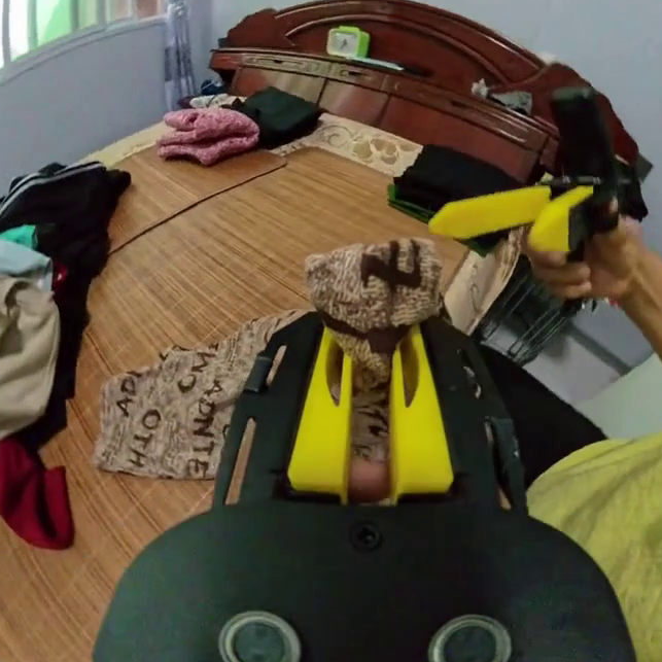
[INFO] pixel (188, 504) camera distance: 39.1cm
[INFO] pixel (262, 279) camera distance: 67.7cm
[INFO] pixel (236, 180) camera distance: 94.4cm
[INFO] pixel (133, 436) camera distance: 43.8cm
